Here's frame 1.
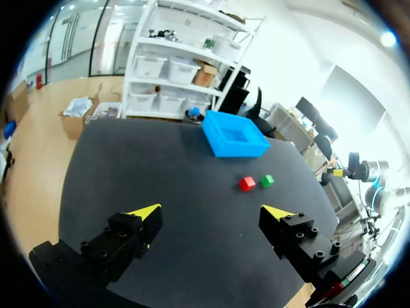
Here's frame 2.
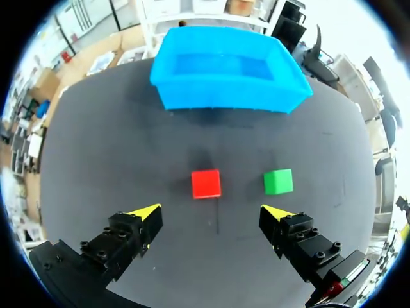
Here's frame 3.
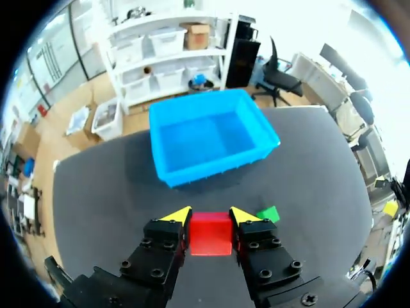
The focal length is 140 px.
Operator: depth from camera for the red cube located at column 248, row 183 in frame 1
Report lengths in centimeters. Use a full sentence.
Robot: From the lens, the red cube located at column 248, row 183 in frame 1 is about 36 cm away.
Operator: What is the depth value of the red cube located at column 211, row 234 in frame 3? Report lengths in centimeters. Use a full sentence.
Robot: Looking through the camera, the red cube located at column 211, row 234 in frame 3 is about 9 cm away.
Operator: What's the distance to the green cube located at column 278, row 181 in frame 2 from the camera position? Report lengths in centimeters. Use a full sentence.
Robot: The range from the camera to the green cube located at column 278, row 181 in frame 2 is 15 cm.
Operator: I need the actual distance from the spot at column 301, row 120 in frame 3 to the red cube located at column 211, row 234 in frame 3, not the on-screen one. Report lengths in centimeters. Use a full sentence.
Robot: As the crow flies, the spot at column 301, row 120 in frame 3 to the red cube located at column 211, row 234 in frame 3 is 48 cm.
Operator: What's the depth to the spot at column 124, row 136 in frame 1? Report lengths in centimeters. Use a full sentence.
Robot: The z-distance from the camera to the spot at column 124, row 136 in frame 1 is 32 cm.
